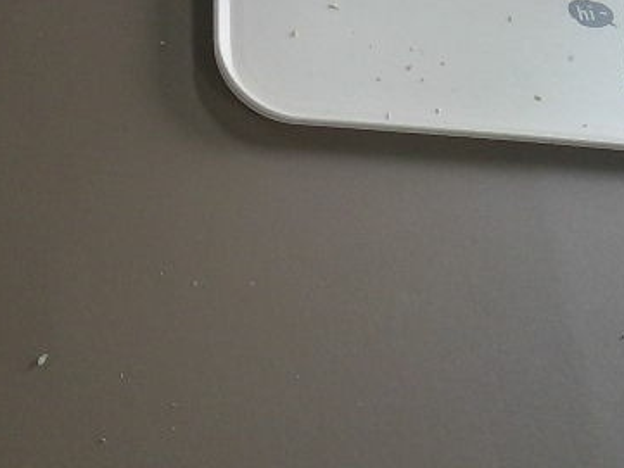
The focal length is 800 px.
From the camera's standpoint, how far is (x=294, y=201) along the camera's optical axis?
0.33 meters

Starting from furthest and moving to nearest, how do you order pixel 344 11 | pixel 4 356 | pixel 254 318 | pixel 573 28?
pixel 573 28 > pixel 344 11 > pixel 254 318 > pixel 4 356

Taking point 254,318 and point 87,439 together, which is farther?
point 254,318

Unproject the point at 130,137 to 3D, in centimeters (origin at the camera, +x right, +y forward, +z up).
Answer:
(-7.2, 31.8, 3.9)

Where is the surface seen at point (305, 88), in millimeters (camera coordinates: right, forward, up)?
(-3, 346, 63)

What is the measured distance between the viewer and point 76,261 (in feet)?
0.98

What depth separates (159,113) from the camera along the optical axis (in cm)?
32.5

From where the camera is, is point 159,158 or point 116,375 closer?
point 116,375

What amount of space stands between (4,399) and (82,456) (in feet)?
0.11

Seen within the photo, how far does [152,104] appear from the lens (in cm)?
32.4

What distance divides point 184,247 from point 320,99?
90 mm

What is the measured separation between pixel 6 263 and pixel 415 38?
0.20 m

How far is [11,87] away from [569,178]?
0.25m

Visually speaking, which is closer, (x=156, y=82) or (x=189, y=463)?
(x=189, y=463)

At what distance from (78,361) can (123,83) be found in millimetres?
111

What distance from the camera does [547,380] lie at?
0.35 meters

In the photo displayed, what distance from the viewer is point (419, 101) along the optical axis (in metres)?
0.36

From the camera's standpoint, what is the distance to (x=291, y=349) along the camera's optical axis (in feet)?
1.05

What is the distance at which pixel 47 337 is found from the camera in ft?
0.95

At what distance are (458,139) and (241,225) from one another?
0.11 meters

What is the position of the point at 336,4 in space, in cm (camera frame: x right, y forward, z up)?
(1.1, 36.3, 10.6)

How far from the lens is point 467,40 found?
0.38 meters

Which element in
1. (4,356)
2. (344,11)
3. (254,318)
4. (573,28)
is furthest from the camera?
(573,28)
